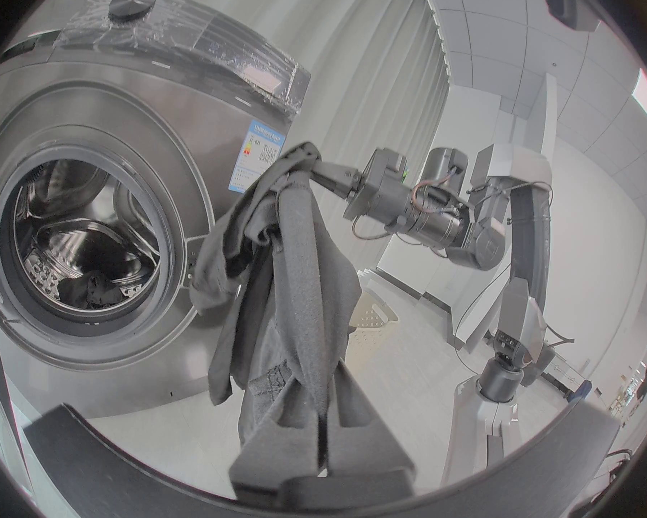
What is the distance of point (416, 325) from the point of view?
1.514 meters

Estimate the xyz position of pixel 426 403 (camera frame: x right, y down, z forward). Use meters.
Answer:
(0.518, 0.716, 0.714)

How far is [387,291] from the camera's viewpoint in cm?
206.6

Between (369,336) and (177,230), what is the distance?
2.071ft

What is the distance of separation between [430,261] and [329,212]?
1634 millimetres

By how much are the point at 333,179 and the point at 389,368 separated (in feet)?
3.359

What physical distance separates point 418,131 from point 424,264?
1.517 metres

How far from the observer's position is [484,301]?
122.1cm

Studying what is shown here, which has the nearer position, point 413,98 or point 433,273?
point 413,98

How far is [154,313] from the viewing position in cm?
24.6

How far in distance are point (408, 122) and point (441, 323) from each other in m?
1.991

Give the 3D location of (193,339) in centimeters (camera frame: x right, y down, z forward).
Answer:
(-27.6, 17.4, 32.7)

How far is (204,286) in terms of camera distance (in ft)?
0.465

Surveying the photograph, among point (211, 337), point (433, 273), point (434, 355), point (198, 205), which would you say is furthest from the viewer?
point (433, 273)

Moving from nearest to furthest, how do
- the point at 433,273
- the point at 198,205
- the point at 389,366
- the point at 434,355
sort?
1. the point at 198,205
2. the point at 389,366
3. the point at 434,355
4. the point at 433,273

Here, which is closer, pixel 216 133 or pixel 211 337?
pixel 216 133

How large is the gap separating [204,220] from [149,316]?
202 millimetres

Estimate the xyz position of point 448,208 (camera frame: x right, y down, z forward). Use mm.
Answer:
(154, -62, 201)

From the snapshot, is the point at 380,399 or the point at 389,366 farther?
the point at 389,366

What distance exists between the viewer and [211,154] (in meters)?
0.207

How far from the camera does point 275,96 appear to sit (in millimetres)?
210

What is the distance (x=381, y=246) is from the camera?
224.4 cm

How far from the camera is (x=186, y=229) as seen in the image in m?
0.240
